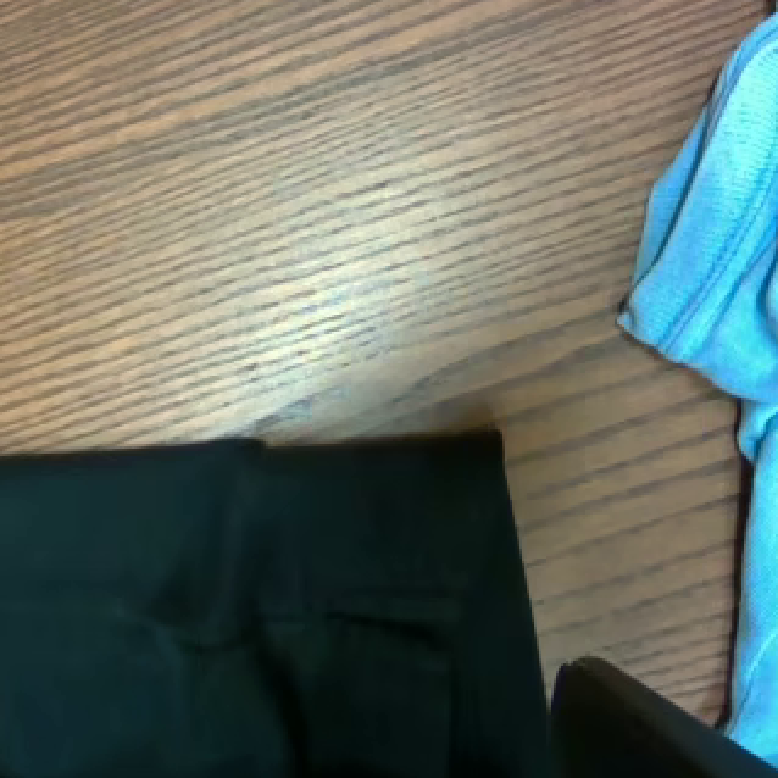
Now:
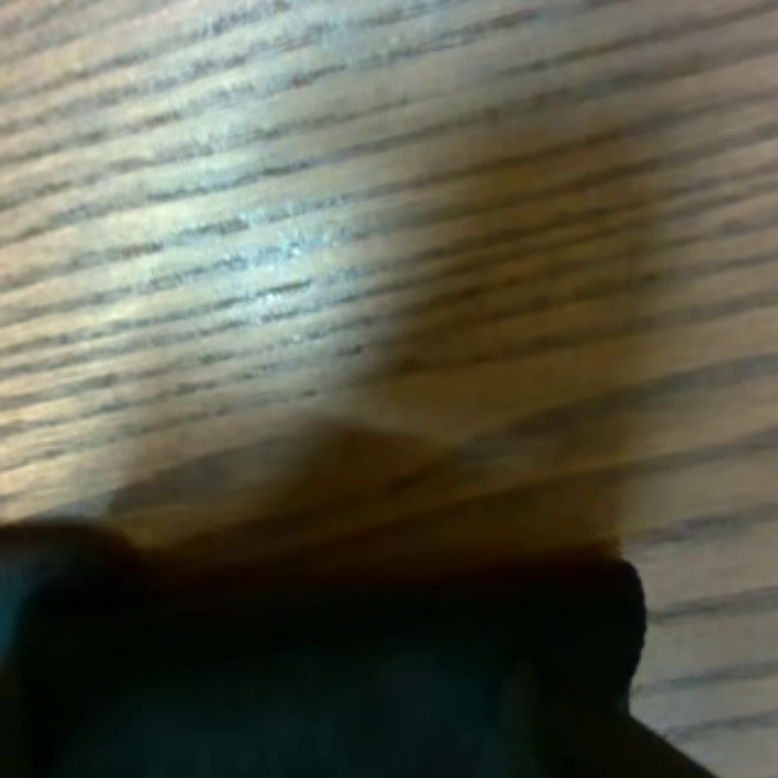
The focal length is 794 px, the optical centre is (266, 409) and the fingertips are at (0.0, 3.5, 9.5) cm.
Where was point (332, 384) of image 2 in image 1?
[356, 359]
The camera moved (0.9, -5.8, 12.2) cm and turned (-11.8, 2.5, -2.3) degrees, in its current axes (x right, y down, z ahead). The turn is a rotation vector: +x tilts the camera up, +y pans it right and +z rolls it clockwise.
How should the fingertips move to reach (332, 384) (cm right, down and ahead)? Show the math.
Same point in image 1: (356, 359)
Lens distortion: small
Corrected for the turn = (356, 359) rotated by (11.8, -2.5, 2.3) degrees = (329, 194)
Shift in y = 194 - 384 = -190 px
Pixels from centre = 194 - 409 = -215 px
Depth = (focal length * move down - pixels from centre * move ahead) / shift = (794 * (-5.8) - (-215) * 12.2) / (-190) = (-4605.2 - (-2623)) / (-190) = -1982.2 / (-190) = 10.4 cm
Right of the camera = (x - centre x) * depth / focal length = (332 - 266) * 10.4 / 794 = 0.9 cm
Down from the camera = (y - centre y) * depth / focal length = (384 - 409) * 10.4 / 794 = -0.3 cm
Offset = (right, down, depth) - fingertips = (0.9, -0.3, 10.4) - (0.0, 3.5, 9.5) = (0.9, -3.8, 0.9) cm
Between the fingers? no
